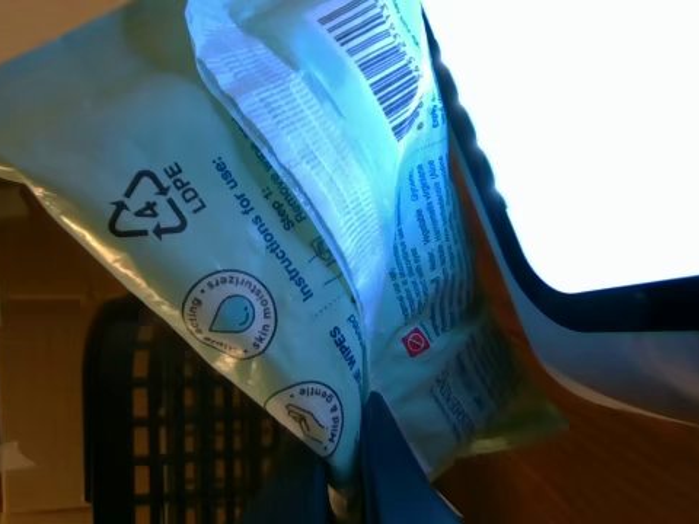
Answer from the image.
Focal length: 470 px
Prompt: i need the depth for the point at 206,306
Round it. Use a full sentence.
Response: Looking through the camera, the point at 206,306 is about 3 in away.

Prompt: i need the depth for the point at 200,157
Round it. Use a full sentence.
Response: Looking through the camera, the point at 200,157 is about 3 in away.

Prompt: i need the depth for the point at 331,286
Round it. Use a full sentence.
Response: Looking through the camera, the point at 331,286 is about 3 in away.

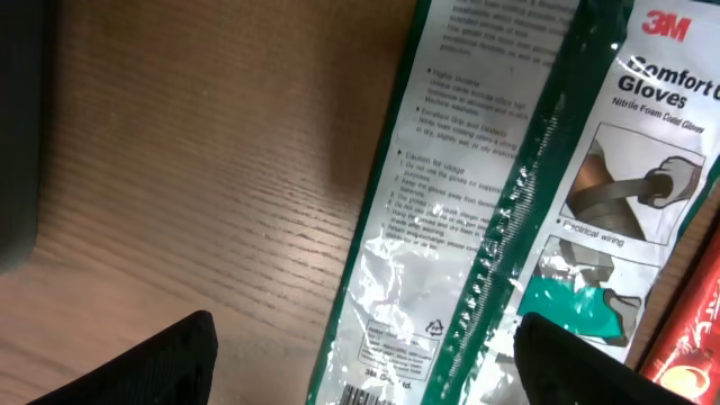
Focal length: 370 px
Prompt: i need the depth for the point at 416,145
Round it. Use a full sentence.
Response: Looking through the camera, the point at 416,145 is about 6 in away.

Prompt: i need the depth for the point at 664,66
Round it. Use a full sentence.
Response: Looking through the camera, the point at 664,66 is about 5 in away.

Prompt: i need the depth for the point at 674,119
Round it. Use a full sentence.
Response: Looking through the camera, the point at 674,119 is about 5 in away.

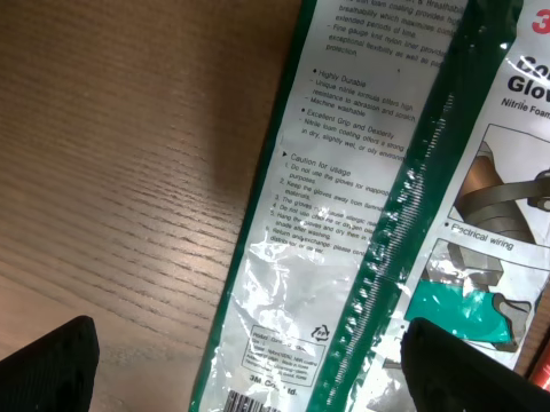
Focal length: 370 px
Prompt: i need the depth for the point at 209,347
Round it. Use a full sentence.
Response: Looking through the camera, the point at 209,347 is about 7 in away.

Prompt: i need the depth for the point at 301,333
Round it. Use a full sentence.
Response: Looking through the camera, the point at 301,333 is about 7 in away.

Prompt: i need the depth for the point at 178,96
Round it. Use a full sentence.
Response: Looking through the camera, the point at 178,96 is about 6 in away.

